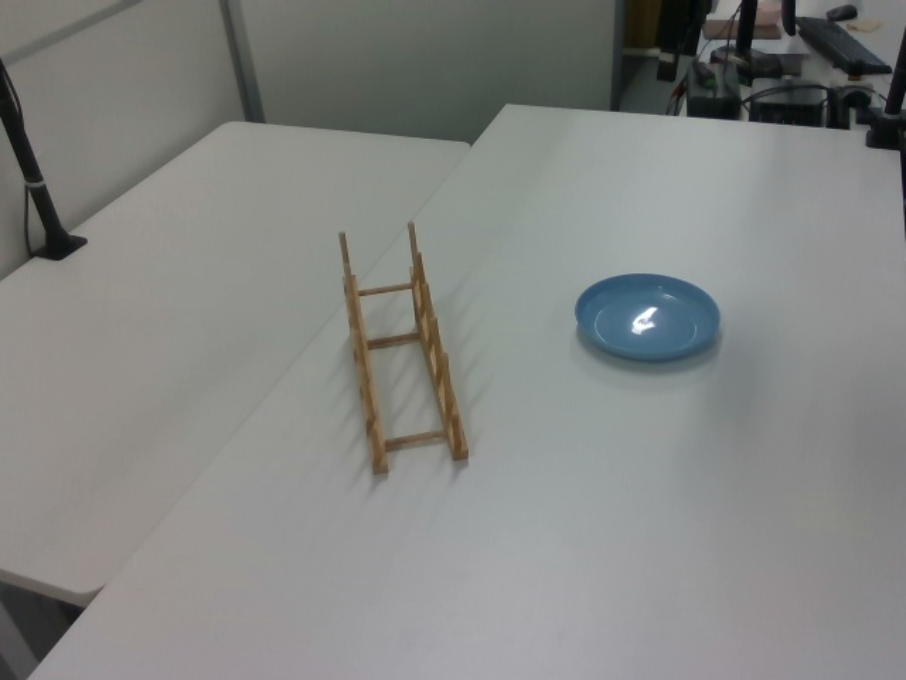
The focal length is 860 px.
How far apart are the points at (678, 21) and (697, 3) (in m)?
0.049
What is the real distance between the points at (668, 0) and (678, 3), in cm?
1.2
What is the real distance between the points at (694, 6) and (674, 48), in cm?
6.0
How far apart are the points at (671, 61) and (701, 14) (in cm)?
9.2
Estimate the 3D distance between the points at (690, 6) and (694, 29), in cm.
8.9
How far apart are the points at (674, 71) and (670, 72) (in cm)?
0.8
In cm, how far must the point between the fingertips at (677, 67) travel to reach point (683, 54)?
4.3
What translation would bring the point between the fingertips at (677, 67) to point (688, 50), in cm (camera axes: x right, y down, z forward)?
2.1, -2.9, 2.5
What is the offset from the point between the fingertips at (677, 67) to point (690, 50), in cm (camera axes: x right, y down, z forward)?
2.2, -2.9, 2.4
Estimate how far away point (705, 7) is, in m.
1.030
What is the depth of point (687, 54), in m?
1.090
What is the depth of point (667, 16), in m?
0.968
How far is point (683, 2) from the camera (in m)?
0.948
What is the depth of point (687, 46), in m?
1.084
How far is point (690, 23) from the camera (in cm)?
98.7
